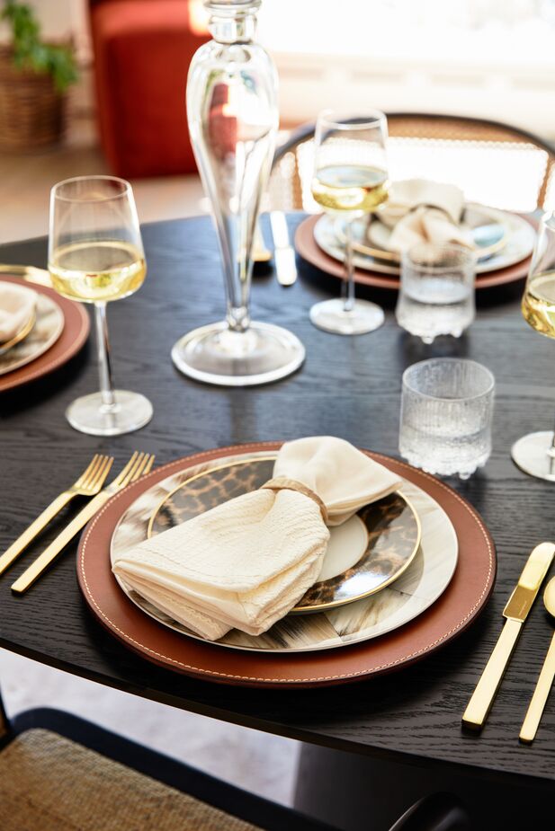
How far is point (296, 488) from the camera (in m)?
0.899
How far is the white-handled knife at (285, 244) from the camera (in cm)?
155.5
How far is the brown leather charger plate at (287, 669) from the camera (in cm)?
79.1
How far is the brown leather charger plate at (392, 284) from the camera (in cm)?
143.6
